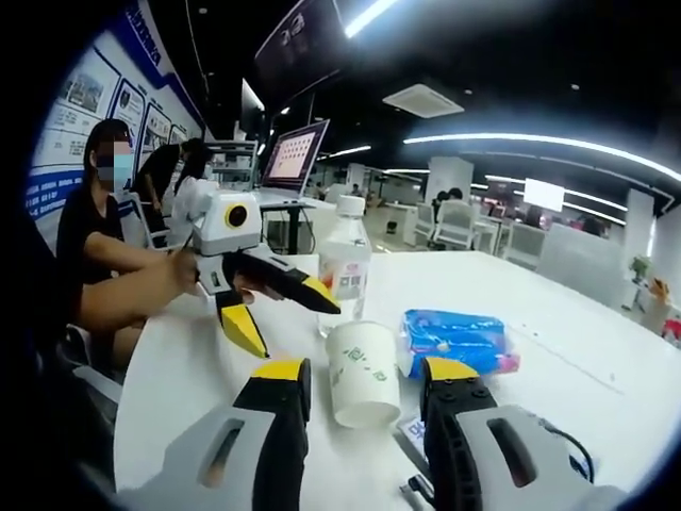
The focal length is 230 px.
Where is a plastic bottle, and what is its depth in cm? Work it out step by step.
Pixel: (346, 249)
Edges: (320, 265), (367, 267)
Size in pixels = √((367 − 320)² + (267 − 265)²) = 47 px
Physical size ≈ 5.2 cm
Depth = focal length × physical size / size in pixels = 230 × 5.2 / 47 = 25.4 cm
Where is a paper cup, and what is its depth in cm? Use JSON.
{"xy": [360, 346], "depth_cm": 18.2}
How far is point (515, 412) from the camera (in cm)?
5.2
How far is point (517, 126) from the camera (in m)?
2.590
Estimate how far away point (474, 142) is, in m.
4.012
